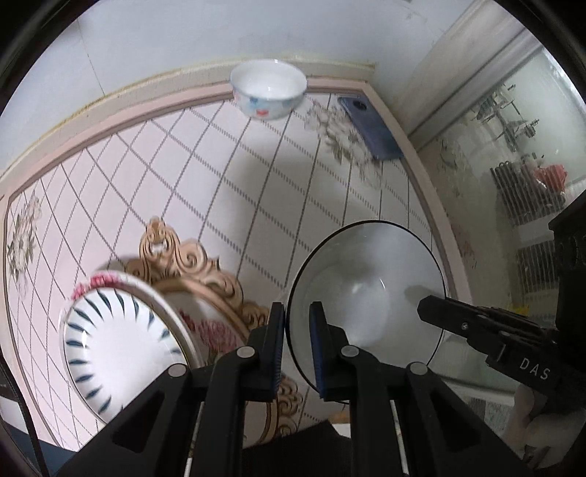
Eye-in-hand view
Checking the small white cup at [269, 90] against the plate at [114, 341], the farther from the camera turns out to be the small white cup.
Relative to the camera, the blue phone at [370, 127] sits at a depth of 35.6 cm.
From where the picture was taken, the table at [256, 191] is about 28.2 cm away.
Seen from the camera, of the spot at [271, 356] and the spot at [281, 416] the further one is the spot at [281, 416].
